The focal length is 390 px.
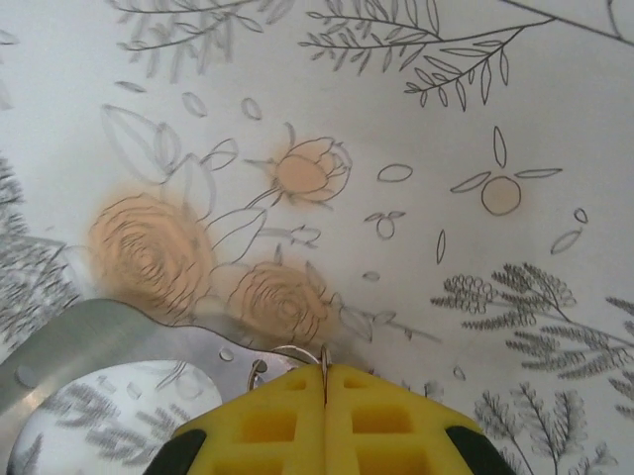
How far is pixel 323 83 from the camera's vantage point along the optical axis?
0.09 meters

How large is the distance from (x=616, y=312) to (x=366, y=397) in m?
0.07

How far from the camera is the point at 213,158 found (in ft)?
0.34

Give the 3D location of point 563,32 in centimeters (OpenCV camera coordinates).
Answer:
(5.2, -4.4, 8.2)

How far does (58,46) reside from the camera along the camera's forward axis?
0.10 m

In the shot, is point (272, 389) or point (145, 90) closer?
point (272, 389)

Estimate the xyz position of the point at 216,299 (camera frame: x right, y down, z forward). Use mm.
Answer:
(-30, 18, 113)

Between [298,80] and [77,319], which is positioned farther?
[77,319]

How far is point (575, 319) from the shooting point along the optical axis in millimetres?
95

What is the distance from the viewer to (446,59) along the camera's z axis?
88mm

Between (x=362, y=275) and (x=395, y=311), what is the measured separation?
13 millimetres

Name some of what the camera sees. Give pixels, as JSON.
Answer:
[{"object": "keyring", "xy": [258, 367]}]

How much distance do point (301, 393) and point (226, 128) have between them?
6.8cm

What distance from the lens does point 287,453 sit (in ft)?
0.19

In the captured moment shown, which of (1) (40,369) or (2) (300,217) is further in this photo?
(1) (40,369)

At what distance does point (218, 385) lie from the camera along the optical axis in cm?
11.9

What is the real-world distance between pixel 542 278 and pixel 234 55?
9.4 cm

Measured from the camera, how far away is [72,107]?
0.11 meters
